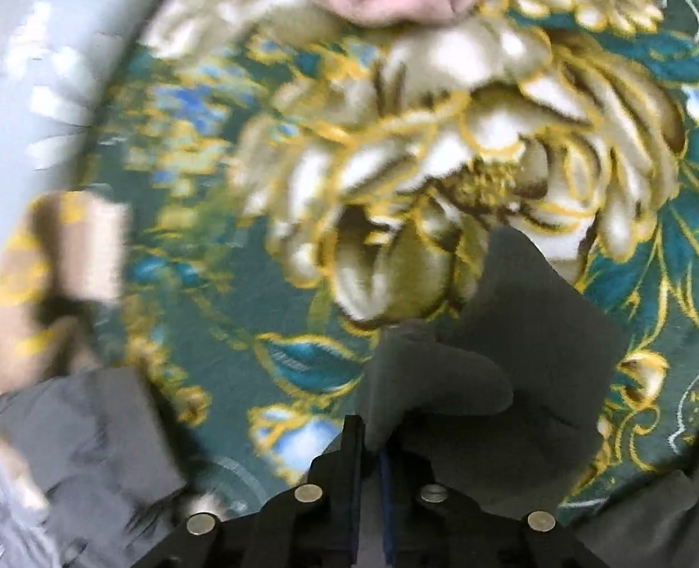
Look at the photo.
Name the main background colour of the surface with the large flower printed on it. Dark green
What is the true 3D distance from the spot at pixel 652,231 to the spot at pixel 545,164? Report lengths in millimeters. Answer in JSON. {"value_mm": 68}
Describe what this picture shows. A black gripper is at a piece of dark grey cloth lying on a green floral-patterned surface, with more fabric items around the edges.
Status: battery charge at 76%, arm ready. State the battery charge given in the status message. The battery charge is 76%.
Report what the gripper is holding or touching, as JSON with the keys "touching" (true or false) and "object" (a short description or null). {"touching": true, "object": "dark grey cloth"}
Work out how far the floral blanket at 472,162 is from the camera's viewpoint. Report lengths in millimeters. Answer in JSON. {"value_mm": 159}
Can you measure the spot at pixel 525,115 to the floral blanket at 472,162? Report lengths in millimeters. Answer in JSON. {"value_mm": 41}
